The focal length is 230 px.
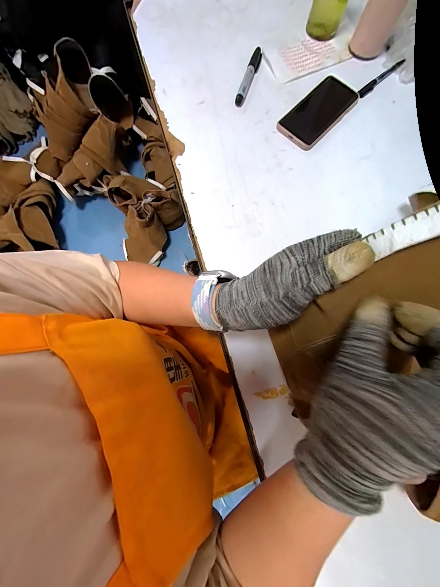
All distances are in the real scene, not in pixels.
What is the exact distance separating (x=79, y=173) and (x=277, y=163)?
3.439ft

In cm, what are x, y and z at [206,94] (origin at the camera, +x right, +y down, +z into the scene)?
(-2.7, -38.8, 45.4)

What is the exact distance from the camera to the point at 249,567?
202 mm

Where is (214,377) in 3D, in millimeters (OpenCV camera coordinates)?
(-13, 193, 537)

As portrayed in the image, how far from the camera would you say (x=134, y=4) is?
0.509m

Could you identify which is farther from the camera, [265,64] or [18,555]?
[265,64]

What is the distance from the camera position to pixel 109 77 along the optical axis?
3.429 feet

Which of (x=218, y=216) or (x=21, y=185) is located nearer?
(x=218, y=216)

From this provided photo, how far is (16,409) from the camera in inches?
5.69

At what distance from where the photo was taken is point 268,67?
47.4 cm

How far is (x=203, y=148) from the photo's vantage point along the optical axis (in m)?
0.423

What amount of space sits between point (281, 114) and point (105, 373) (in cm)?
52.3

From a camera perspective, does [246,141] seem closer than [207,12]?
Yes

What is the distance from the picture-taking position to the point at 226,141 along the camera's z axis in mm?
432

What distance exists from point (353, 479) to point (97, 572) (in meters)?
0.161

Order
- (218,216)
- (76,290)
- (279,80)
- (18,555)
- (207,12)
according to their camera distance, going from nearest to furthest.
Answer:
(18,555)
(76,290)
(218,216)
(279,80)
(207,12)

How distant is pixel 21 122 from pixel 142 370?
5.771 feet

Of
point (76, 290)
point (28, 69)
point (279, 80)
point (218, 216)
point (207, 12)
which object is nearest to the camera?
point (76, 290)

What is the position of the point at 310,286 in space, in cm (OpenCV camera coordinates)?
(7.0, -0.5, 18.1)

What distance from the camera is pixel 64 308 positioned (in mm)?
220

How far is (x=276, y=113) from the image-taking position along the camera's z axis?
0.448 m

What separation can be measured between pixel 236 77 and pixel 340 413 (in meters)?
0.586

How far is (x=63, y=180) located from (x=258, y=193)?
110.5 cm
